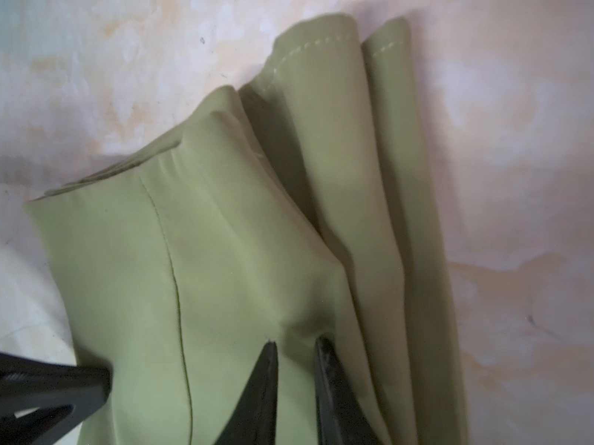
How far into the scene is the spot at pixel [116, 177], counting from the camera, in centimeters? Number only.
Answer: 14.5
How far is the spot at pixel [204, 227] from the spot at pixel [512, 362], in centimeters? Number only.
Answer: 12.2
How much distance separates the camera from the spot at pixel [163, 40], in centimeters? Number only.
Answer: 13.7
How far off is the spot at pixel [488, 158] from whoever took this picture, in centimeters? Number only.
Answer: 7.6
